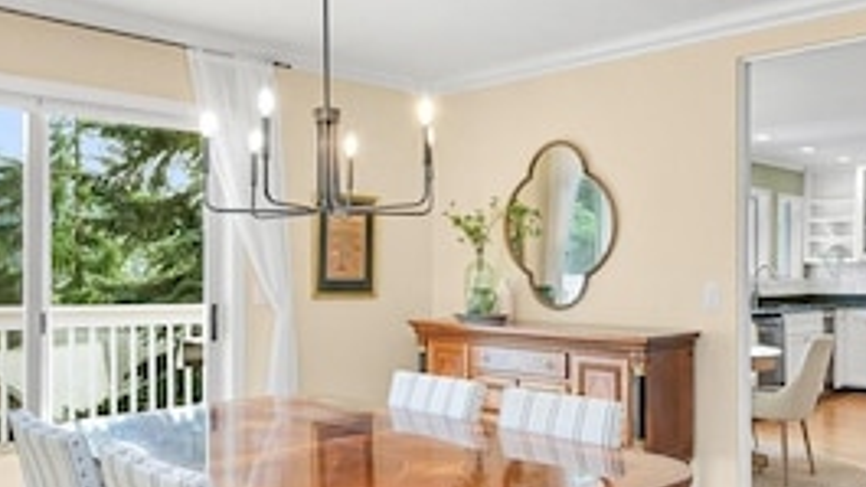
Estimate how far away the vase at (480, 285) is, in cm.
482.4
